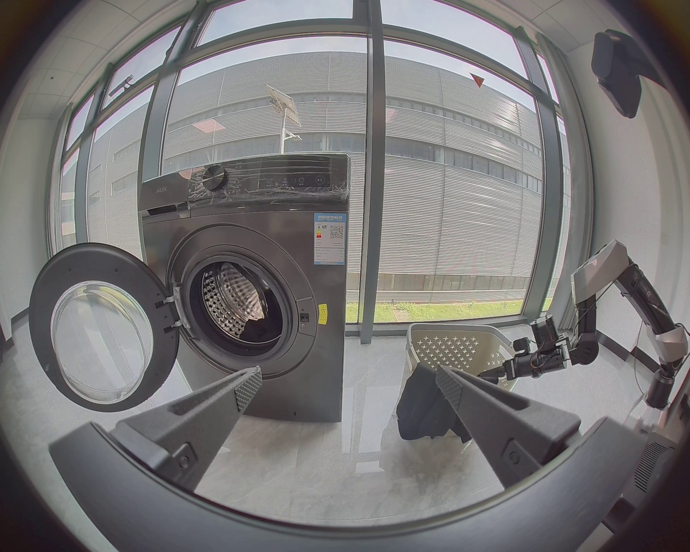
Question: What's the range from the camera to pixel column 205, row 208, in meters? Roughly is fine.
Answer: 0.36 m

Question: How far from the camera would you say pixel column 172, row 268 is, in meters? Roughly is fine.
Answer: 0.40 m

Question: Depth to pixel column 472, row 321, please. [meters] Roughly is fine.
Answer: 1.23 m

Question: Tell me the distance from the camera to pixel column 361, row 119. [meters] Roughly is fine.
Answer: 0.85 m

Question: Pixel column 424, row 167 — depth, in meters? Roughly is fine.
Answer: 0.93 m

Question: Estimate the distance between the camera and pixel column 332, row 405. [meters] Roughly is fine.
Answer: 0.55 m

Question: Can you tell how far pixel column 404, row 242 is from the camera, in meters? Roughly is fine.
Answer: 1.06 m

Question: Pixel column 424, row 167 is how far from pixel column 172, row 268, in meters? Roughly is fine.
Answer: 1.23 m

